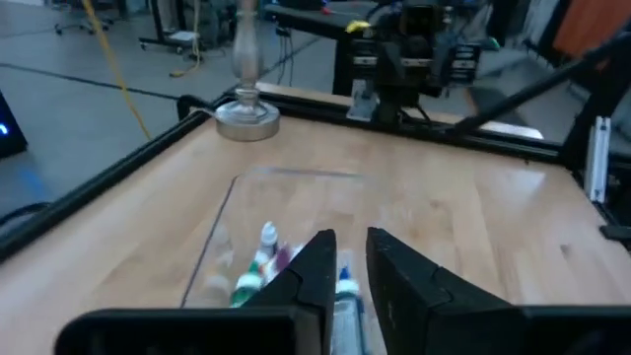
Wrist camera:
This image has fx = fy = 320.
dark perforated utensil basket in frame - No
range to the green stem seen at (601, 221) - Can't see any green stem
